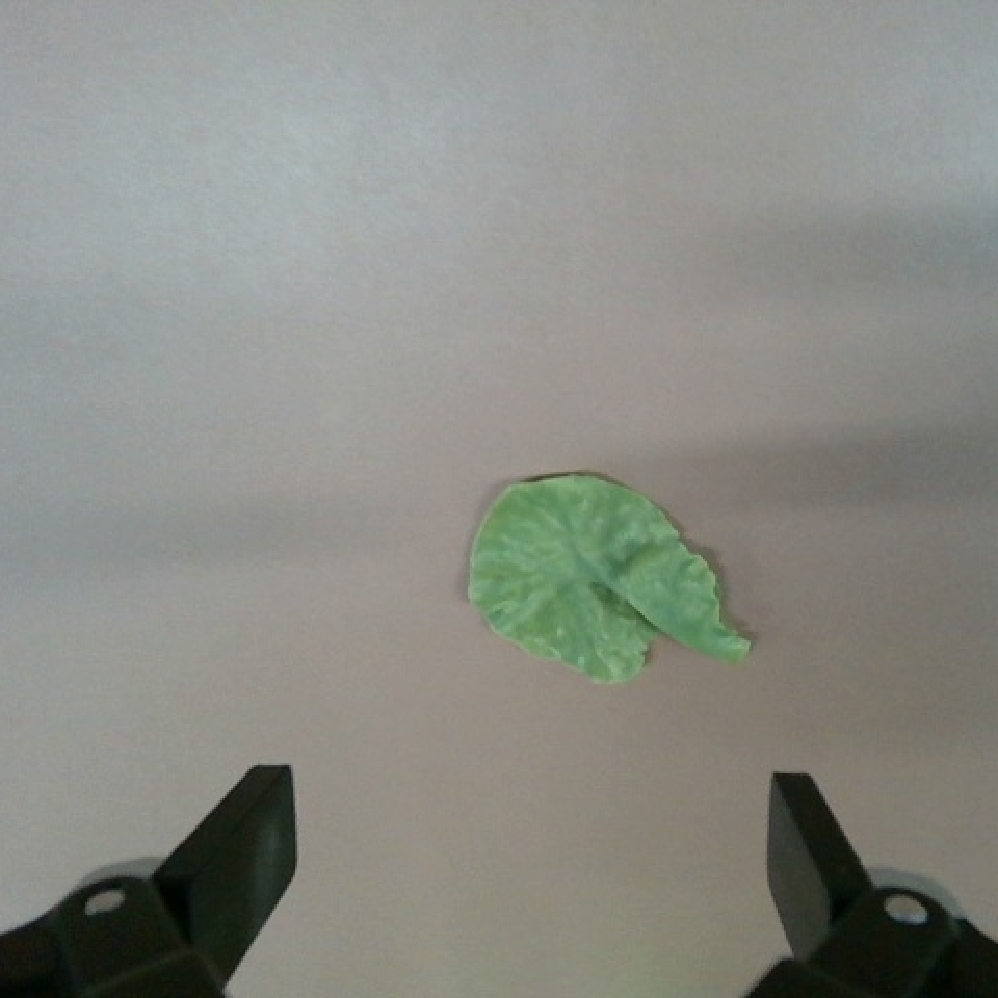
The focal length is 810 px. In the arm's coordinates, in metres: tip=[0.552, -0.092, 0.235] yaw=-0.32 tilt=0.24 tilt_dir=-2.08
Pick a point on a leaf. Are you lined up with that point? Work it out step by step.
Leaf: at (585, 570)
Going straight down, the gripper lands at: (584, 485)
Error right in the picture ~ 0.000 m
Error up in the picture ~ -0.044 m
Picture right, in the arm's axes = (cos(yaw), sin(yaw)) = (cos(-0.32), sin(-0.32)) = (0.949, -0.315)
Picture up, in the arm's axes = (-sin(yaw), cos(yaw)) = (0.315, 0.949)
Move = error right * picture right + error up * picture up = 0.000 * (0.949, -0.315) + (-0.044) * (0.315, 0.949) = (-0.014, -0.042) m
Goal = tip + move = (0.552, -0.092) + (-0.014, -0.042) = (0.538, -0.134) m
Length of the move = sqrt((-0.014)**2 + (-0.042)**2) = 0.044 m
Lined up (within 0.02 m)? 0.044 >= 0.02, so no
